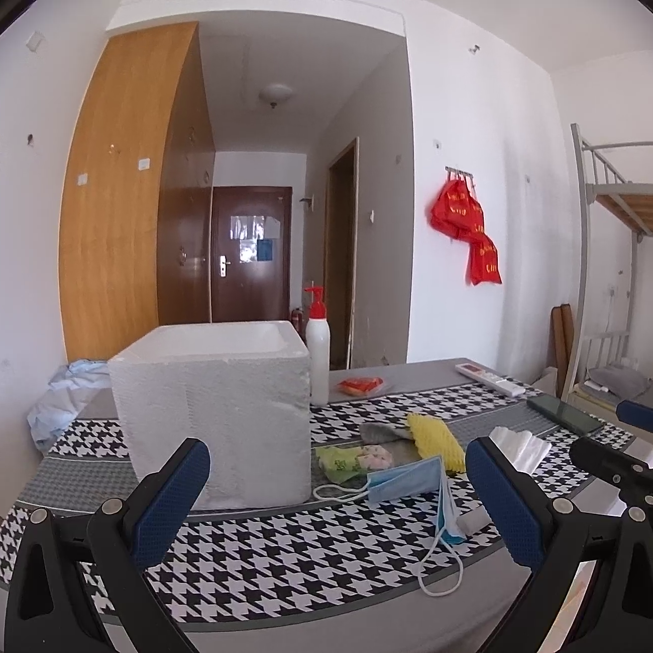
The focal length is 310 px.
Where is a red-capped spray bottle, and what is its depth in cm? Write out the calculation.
Location: (319, 336)
Endpoints: (317, 287), (318, 405)
Size in the image = sqrt((318 - 317)^2 + (405 - 287)^2) = 118 px
Real size: about 19.9 cm
Distance from the camera = focal length * real size / size in the image = 310 * 19.9 / 118 = 52.3 cm
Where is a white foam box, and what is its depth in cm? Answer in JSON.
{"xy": [229, 386], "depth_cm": 24.0}
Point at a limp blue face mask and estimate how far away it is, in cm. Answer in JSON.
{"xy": [419, 477], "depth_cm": 29.7}
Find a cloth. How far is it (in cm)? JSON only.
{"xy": [73, 386], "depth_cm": 101.0}
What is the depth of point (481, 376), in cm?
63.3
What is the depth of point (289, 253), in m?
3.863
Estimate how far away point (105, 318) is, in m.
1.210
